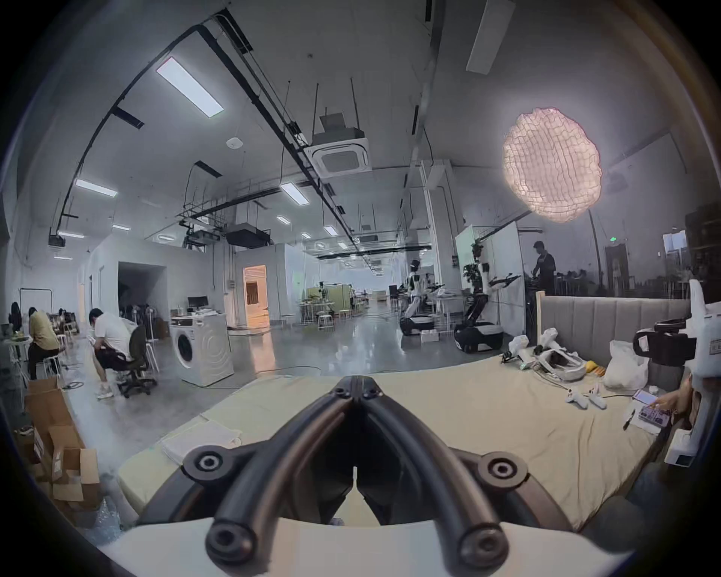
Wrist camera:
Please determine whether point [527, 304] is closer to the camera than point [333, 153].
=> Yes
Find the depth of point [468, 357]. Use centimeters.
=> Roughly 250 cm
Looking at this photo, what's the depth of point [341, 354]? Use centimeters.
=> Roughly 346 cm
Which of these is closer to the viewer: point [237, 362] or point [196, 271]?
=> Point [237, 362]
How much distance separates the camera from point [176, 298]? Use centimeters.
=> Roughly 527 cm
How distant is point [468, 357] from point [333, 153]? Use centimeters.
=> Roughly 367 cm
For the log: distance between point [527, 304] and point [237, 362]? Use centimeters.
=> Roughly 456 cm
